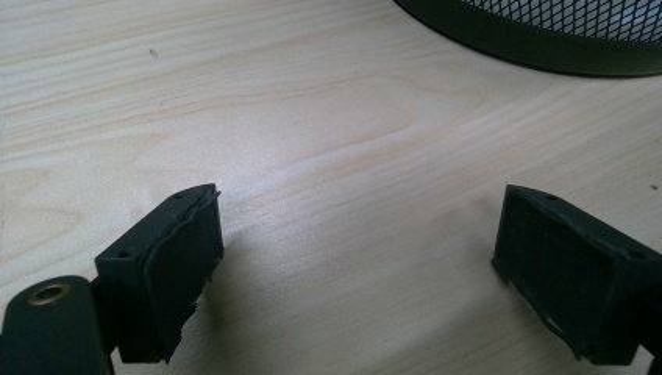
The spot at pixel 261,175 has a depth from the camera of 116 millimetres.
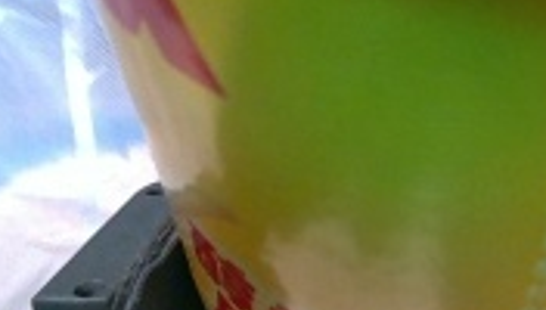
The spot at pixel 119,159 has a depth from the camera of 390 millimetres.
